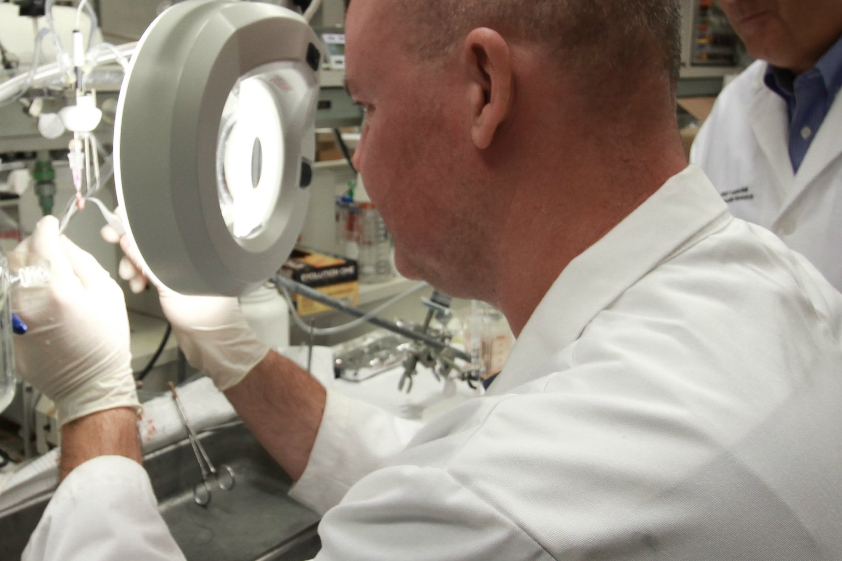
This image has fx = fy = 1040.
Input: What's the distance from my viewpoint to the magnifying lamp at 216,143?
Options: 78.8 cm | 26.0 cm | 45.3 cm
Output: 78.8 cm
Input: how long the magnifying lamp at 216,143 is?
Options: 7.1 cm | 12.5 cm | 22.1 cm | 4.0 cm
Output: 22.1 cm
